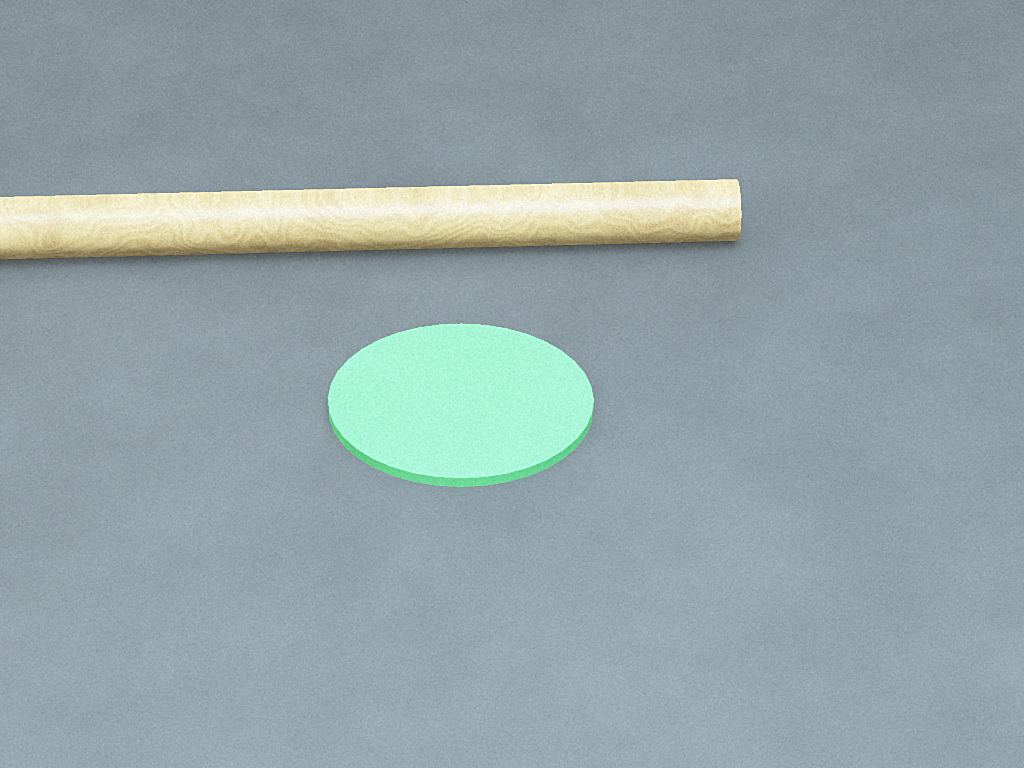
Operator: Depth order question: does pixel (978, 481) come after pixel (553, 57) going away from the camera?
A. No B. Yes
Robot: A
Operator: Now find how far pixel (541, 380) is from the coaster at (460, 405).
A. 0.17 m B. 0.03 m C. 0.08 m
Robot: B
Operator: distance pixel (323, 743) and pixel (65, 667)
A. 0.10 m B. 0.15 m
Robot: A
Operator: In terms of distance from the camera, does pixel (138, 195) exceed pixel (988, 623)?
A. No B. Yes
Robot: B
